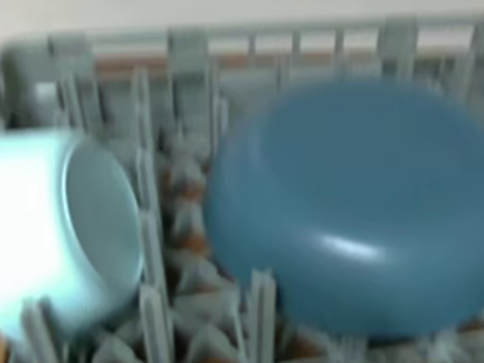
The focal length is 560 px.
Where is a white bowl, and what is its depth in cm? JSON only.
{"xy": [42, 213], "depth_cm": 25.3}
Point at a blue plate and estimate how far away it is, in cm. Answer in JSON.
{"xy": [369, 196], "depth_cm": 28.8}
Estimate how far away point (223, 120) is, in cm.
46.3
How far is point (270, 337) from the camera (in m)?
0.29
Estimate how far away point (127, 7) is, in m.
0.60
